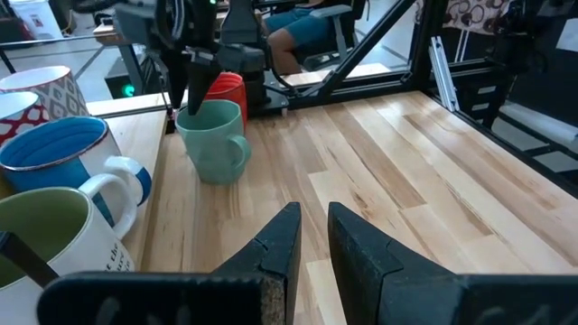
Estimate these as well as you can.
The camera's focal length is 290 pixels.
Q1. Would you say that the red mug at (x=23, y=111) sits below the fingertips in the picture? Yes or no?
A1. No.

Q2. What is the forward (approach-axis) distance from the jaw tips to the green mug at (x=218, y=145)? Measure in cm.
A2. The green mug at (x=218, y=145) is 26.9 centimetres ahead.

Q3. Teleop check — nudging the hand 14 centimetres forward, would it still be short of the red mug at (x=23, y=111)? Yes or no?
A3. Yes

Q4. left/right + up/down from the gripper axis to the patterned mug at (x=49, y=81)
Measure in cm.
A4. It's 32.2 centimetres left and 2.9 centimetres up in the gripper's frame.

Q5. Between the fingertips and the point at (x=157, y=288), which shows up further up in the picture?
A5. The fingertips are further up in the picture.

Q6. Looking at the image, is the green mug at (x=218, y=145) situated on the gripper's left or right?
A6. Left, I think.

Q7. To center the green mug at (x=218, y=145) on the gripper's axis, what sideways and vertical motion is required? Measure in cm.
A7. The in-plane displacement from the gripper axis to the green mug at (x=218, y=145) amounts to 10.6 centimetres left and 5.1 centimetres down.

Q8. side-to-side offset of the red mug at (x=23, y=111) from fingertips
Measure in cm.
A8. Approximately 29.6 centimetres left.

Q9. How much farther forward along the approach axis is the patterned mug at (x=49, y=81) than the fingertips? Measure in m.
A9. The patterned mug at (x=49, y=81): 0.288 metres.

